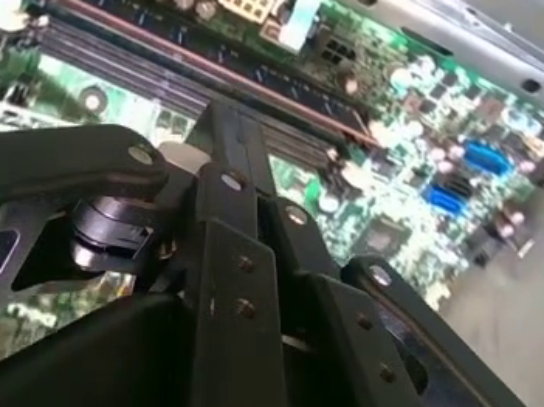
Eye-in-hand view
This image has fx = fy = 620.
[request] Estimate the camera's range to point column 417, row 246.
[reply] I'd estimate 30.2 centimetres.
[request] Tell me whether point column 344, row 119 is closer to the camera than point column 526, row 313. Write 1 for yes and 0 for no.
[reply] 1
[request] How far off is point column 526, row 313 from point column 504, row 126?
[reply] It comes to 8.0 centimetres.
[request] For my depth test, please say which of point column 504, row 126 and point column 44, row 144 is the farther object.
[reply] The farther one is point column 504, row 126.
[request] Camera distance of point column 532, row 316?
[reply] Point column 532, row 316 sits about 27.1 centimetres away.
